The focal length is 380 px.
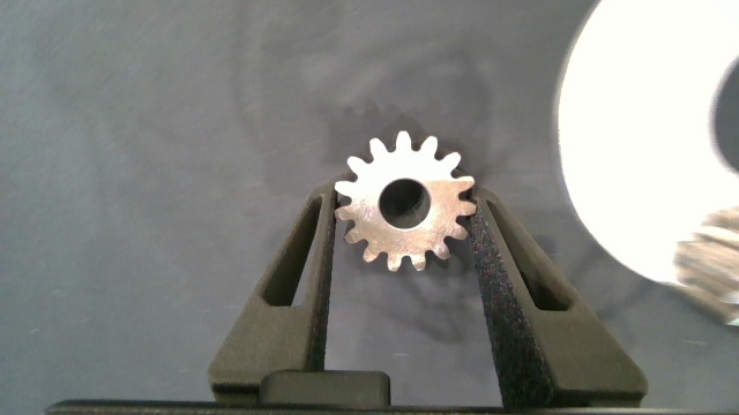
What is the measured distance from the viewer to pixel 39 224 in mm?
152

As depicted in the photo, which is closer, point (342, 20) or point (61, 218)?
point (342, 20)

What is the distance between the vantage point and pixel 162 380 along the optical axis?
0.167 metres

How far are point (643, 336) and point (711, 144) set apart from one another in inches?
3.12

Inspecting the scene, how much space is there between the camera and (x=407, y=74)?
0.133 meters

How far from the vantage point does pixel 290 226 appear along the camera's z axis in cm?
14.8

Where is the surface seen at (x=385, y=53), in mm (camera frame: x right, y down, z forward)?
(6, -54, 132)

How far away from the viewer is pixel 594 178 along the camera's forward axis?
0.132m

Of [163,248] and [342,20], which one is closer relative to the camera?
[342,20]

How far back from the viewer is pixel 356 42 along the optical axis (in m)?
0.131

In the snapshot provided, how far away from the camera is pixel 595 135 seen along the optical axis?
0.129 meters

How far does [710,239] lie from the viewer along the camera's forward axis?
13.5 centimetres

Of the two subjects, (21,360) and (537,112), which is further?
(21,360)

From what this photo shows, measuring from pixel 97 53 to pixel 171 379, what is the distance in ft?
0.453

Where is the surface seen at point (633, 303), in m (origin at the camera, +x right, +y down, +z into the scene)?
(0.107, 0.039, 0.150)

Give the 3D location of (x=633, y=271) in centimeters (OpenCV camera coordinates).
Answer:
(10.5, 2.6, 14.7)

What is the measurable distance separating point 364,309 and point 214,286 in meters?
0.063

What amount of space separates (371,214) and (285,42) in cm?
6.9

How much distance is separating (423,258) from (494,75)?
0.069 metres

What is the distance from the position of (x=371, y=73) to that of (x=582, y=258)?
0.108 m

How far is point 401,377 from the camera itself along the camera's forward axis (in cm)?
16.2
